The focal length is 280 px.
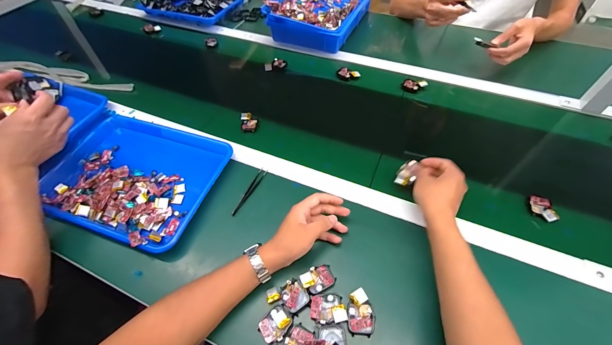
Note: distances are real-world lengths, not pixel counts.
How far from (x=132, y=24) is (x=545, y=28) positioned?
1.37m

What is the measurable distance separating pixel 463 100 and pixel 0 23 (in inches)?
65.30

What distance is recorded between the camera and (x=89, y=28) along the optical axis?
116.8 cm

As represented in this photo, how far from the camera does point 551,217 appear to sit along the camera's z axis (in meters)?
0.47

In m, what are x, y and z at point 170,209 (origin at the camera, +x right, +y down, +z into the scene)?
(-0.250, 0.069, 0.511)

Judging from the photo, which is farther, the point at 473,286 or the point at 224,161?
the point at 224,161

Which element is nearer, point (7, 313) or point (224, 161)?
point (7, 313)

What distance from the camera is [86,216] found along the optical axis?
494 mm

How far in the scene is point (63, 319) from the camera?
1.755ft

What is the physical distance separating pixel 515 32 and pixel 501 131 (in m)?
0.49

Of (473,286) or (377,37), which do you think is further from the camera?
(377,37)

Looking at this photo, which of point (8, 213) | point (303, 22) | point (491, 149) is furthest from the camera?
point (491, 149)

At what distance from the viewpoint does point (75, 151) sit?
0.58 m

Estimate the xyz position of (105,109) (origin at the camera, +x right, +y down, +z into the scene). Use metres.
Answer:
(-0.489, -0.153, 0.673)

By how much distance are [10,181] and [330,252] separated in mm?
522

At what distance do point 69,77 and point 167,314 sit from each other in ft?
2.43

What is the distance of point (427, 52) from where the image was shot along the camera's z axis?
94.7 centimetres

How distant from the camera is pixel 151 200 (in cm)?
51.0

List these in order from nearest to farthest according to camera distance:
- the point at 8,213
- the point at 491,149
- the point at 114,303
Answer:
the point at 8,213, the point at 114,303, the point at 491,149

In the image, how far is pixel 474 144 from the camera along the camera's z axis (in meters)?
1.11

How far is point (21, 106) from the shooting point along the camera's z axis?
466 mm

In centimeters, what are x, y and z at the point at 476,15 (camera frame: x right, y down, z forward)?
(54.7, -50.2, 88.5)

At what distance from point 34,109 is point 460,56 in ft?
3.60
